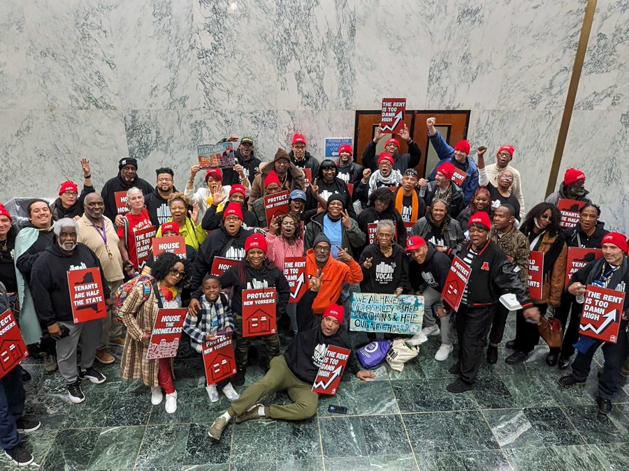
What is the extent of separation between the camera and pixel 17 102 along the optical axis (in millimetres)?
8619

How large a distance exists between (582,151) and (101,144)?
10.6 m

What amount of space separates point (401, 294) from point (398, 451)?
2042 mm

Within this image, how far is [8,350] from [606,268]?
6542 mm

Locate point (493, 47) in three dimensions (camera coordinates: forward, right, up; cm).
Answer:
(925, 378, 397)

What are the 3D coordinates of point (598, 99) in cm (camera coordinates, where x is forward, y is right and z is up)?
(968, 626, 301)

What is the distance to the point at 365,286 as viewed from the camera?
6.16m

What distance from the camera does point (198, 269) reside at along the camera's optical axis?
5.63 meters

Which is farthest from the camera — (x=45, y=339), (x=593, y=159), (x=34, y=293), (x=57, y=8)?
(x=593, y=159)

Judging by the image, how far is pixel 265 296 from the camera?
527 centimetres

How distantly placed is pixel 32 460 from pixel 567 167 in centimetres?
1105

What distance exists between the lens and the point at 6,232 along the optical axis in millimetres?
5122

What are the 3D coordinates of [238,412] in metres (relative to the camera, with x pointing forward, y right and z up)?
(4.88, -0.85, -1.99)

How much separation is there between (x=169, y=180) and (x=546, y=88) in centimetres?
819

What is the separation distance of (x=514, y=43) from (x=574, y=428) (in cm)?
765

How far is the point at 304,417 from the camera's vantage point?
499 centimetres

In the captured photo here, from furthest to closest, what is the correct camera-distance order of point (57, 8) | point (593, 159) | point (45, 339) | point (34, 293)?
point (593, 159) > point (57, 8) > point (45, 339) > point (34, 293)

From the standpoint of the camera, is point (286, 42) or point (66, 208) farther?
point (286, 42)

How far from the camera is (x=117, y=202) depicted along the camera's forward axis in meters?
7.11

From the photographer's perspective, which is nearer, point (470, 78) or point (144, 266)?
point (144, 266)

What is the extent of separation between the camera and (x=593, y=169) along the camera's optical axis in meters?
10.1

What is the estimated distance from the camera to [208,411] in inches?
205

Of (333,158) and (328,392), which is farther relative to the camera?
(333,158)
